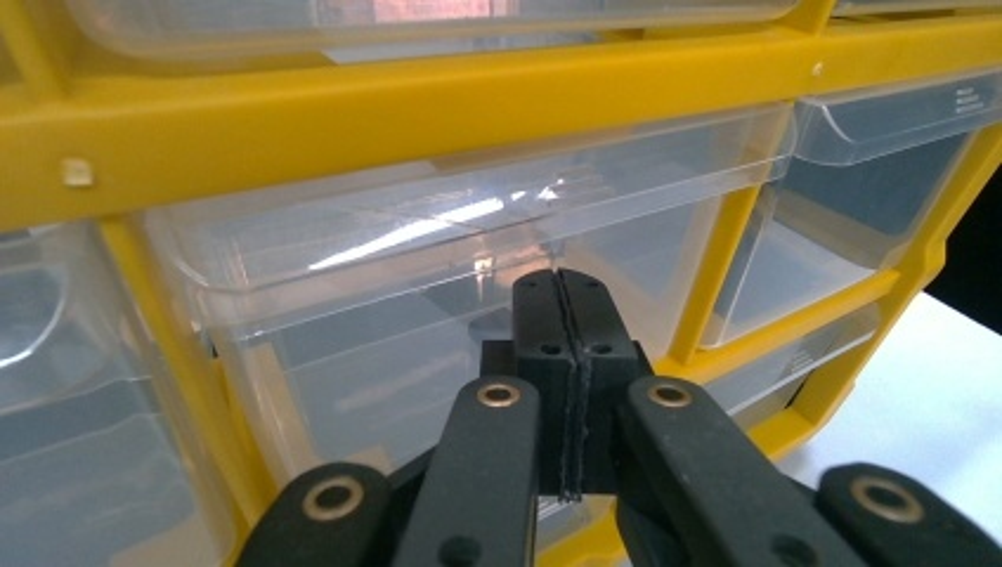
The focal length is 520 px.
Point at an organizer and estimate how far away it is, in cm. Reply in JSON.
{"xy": [882, 135], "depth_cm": 11.6}
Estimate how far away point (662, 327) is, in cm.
14.4
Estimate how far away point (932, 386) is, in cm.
32.0
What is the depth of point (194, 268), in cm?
6.8
